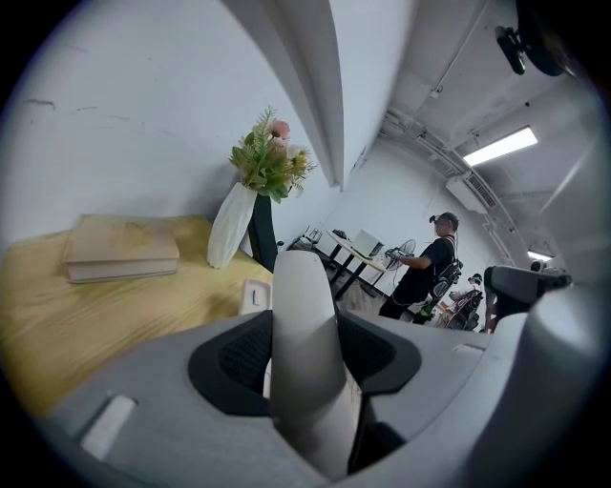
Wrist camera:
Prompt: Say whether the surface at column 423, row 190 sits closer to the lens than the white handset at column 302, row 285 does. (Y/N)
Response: N.

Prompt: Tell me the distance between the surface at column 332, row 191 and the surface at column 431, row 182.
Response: Around 8.5 ft.

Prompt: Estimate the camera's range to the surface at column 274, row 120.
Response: Around 0.7 ft.

